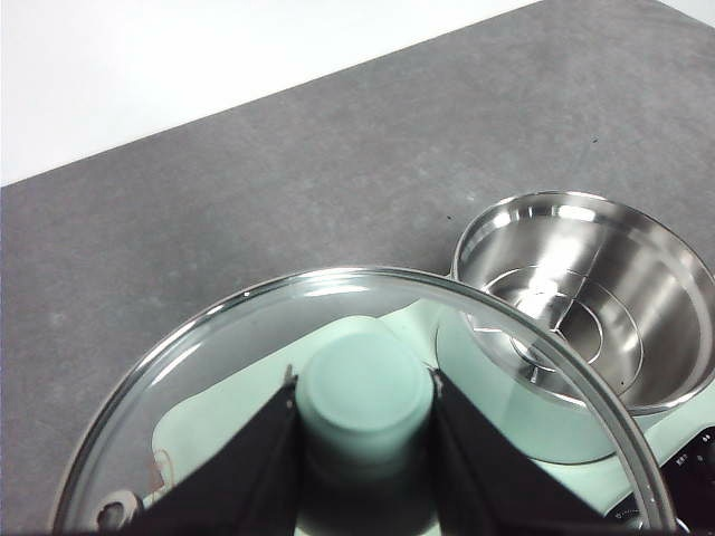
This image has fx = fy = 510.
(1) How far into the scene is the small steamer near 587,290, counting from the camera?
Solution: About 36.4 centimetres.
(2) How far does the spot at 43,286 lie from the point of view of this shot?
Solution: About 46.0 centimetres.
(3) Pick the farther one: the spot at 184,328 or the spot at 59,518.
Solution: The spot at 184,328.
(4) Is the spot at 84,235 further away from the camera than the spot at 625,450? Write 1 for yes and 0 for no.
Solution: 1
